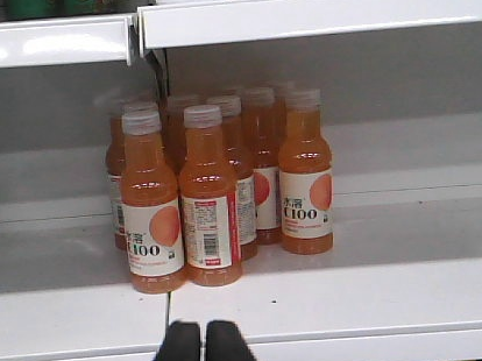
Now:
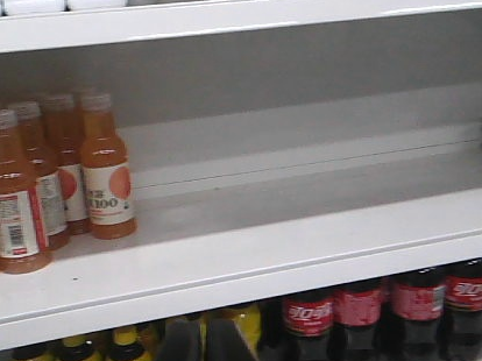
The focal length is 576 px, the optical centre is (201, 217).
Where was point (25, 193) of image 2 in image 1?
[224, 199]
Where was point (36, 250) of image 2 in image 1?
[229, 263]
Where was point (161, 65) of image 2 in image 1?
[373, 57]
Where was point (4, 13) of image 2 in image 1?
out of view
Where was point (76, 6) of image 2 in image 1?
out of view
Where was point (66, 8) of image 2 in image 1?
out of view
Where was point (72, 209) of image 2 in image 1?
[263, 216]
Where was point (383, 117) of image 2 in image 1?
out of view
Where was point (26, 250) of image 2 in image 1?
[219, 262]
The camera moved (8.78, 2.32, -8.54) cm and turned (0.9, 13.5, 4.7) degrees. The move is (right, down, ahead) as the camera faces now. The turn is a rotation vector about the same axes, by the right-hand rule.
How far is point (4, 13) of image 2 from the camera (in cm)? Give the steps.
Match in image 1: out of view, so can't triangulate
Estimated depth ~ 60.5 cm
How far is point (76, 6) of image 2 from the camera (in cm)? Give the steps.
Match in image 1: out of view, so can't triangulate
Estimated depth ~ 60.5 cm
